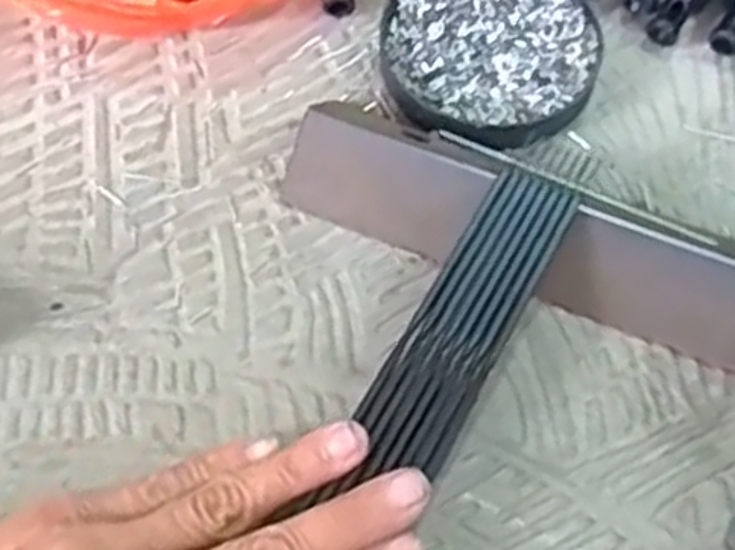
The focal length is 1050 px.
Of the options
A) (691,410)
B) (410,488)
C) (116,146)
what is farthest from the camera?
(116,146)

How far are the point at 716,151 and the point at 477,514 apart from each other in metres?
0.167

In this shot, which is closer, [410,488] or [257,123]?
[410,488]

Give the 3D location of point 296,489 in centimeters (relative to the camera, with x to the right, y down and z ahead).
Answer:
(-2.0, 6.1, 30.9)

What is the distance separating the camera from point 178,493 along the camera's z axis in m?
0.313

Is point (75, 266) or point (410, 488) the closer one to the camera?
point (410, 488)

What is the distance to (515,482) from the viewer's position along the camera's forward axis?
327 millimetres

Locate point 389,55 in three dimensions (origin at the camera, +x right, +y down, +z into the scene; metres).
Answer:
(0.008, -0.084, 0.395)

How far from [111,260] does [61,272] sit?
0.017 meters

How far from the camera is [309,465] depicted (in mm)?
310

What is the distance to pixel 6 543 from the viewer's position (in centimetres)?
30.0

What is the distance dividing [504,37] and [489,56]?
0.036 ft

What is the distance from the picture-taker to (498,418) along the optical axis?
336mm

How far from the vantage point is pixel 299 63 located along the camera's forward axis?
0.405 meters

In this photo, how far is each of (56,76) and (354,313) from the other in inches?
6.01

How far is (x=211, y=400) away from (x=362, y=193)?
0.086 metres

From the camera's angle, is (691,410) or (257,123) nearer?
(691,410)

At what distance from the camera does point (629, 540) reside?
31.9 cm

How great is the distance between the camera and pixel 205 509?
30.5 cm

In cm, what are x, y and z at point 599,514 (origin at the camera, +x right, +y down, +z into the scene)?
(7.1, 7.2, 32.3)

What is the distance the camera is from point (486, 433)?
0.334 metres

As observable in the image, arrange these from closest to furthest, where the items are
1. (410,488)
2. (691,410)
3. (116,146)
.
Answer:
(410,488) → (691,410) → (116,146)

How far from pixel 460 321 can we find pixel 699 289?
0.258ft
